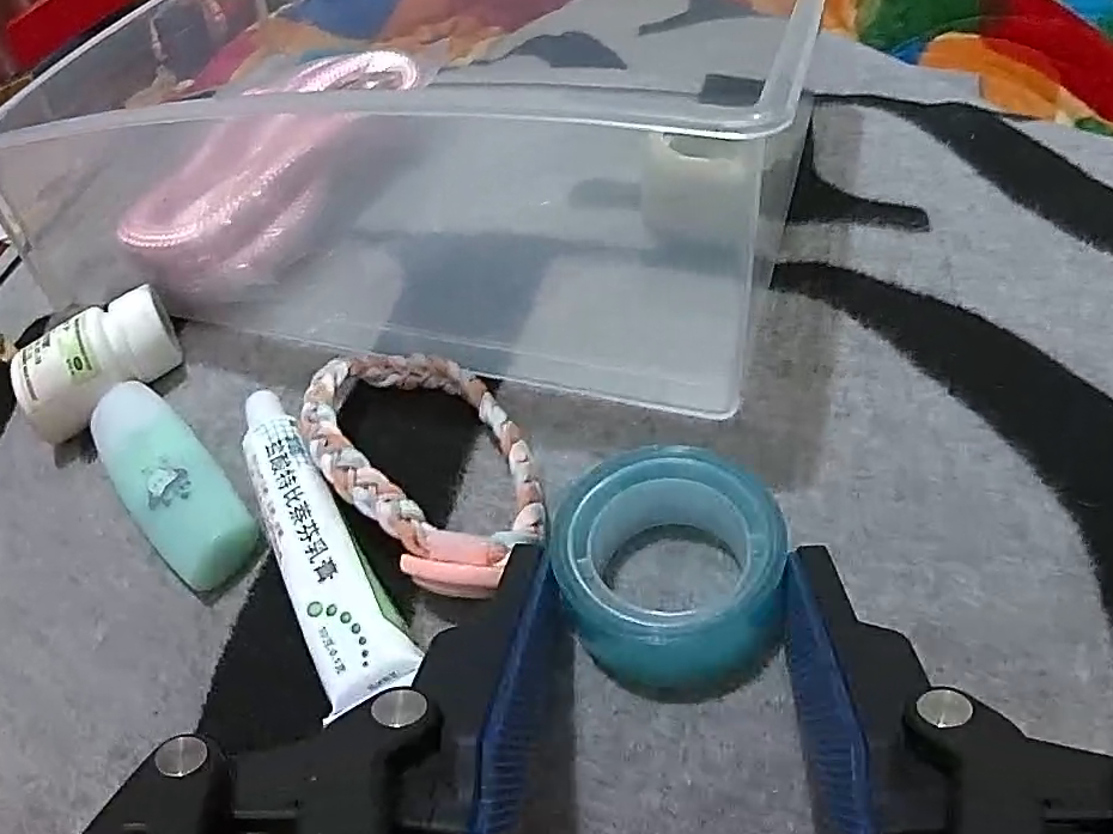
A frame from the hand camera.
the teal tape roll_width - 3.7 centimeters
which farther the white pill bottle or the white tube - the white pill bottle
dist the white tube near <362, 649> to the white pill bottle near <62, 373> - 12.3 centimeters
